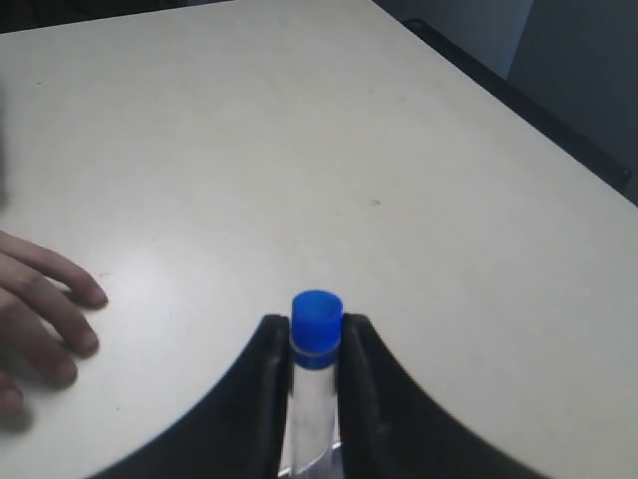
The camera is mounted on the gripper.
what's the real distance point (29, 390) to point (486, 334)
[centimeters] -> Approximately 27.3 cm.
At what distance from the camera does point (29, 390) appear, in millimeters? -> Looks like 277 mm.
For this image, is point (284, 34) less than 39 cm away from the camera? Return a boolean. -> False
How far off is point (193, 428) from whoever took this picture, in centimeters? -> I'd estimate 7.0 cm.
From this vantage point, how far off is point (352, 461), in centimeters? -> About 9.4 cm.
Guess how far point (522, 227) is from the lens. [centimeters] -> 38.7 cm.
